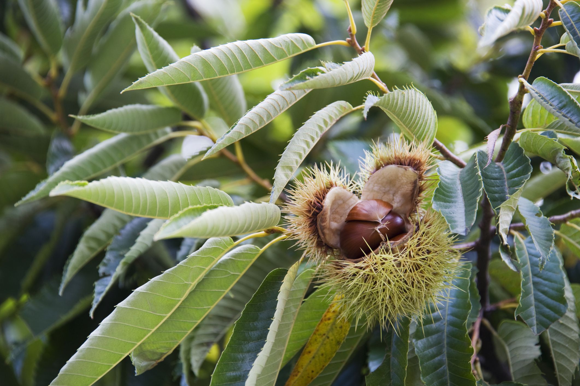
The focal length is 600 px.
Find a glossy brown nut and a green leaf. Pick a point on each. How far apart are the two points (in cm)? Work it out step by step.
Glossy brown nut: pixel (369, 210), depth ≈ 31.4 cm
Green leaf: pixel (227, 60), depth ≈ 28.9 cm
Offset across the image ≈ 10.3 cm
Depth offset = 31.4 - 28.9 = 2.5 cm
Straight-line distance = sqrt(offset across the image^2 + depth offset^2) = sqrt(10.3^2 + 2.5^2) = 10.6 cm
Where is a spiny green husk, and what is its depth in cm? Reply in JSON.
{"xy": [397, 275], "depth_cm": 29.5}
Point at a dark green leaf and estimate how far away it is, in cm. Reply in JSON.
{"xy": [458, 194], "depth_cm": 28.5}
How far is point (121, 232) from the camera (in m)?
0.382
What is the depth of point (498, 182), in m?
0.288
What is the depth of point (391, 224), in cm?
31.3
